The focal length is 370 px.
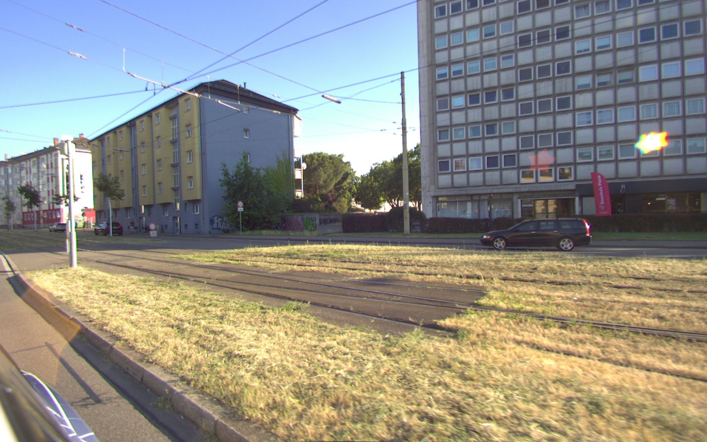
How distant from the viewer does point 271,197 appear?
3896cm

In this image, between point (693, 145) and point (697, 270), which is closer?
point (697, 270)

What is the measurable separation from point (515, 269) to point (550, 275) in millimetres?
1322

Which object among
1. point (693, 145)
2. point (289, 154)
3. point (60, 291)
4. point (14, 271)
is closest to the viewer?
point (60, 291)

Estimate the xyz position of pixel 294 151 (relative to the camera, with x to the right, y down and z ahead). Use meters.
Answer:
(-7.13, -8.80, 48.99)

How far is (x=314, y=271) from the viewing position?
9892 millimetres

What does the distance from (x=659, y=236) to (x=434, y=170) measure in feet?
62.3

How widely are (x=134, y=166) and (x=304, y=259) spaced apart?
160 feet

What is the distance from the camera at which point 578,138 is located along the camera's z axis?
1215 inches

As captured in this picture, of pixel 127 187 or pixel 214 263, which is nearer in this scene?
pixel 214 263

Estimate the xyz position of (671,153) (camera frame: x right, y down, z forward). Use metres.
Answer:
(24.95, -4.95, 28.29)

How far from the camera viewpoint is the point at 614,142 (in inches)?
1172

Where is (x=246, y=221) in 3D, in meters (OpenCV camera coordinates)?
(-10.66, 0.21, 38.75)

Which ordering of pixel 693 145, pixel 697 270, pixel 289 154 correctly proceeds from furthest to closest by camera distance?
pixel 289 154 → pixel 693 145 → pixel 697 270

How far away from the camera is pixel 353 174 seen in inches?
2669

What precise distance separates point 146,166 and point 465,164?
39418 mm

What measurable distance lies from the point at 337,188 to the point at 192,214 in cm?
2113

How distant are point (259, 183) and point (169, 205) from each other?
1598 cm

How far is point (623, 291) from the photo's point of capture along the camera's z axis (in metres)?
6.69

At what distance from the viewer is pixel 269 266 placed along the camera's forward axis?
36.6 feet

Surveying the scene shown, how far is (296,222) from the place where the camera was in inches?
1558

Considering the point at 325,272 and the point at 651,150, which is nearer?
the point at 325,272

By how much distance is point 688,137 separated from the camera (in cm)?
2787
